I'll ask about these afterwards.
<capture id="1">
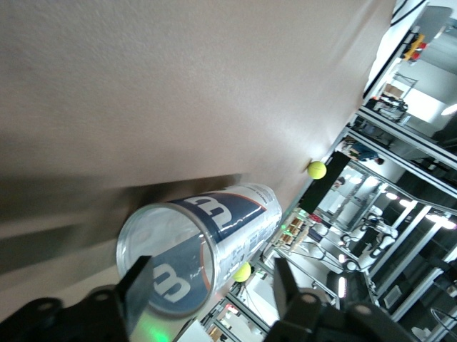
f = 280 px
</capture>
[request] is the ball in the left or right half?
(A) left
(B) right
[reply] (B)
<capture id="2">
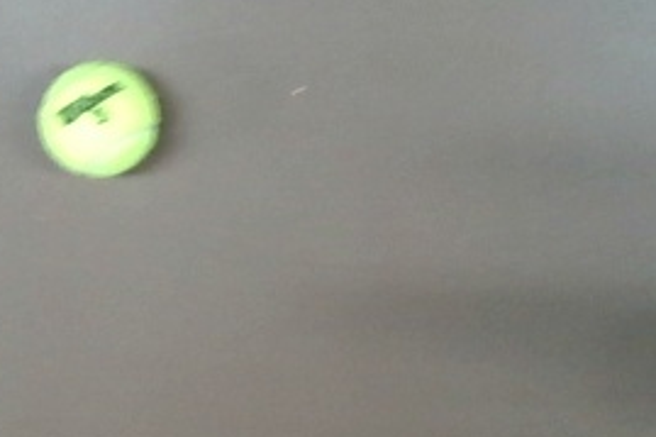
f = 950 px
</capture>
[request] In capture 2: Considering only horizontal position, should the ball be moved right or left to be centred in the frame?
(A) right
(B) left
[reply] (A)
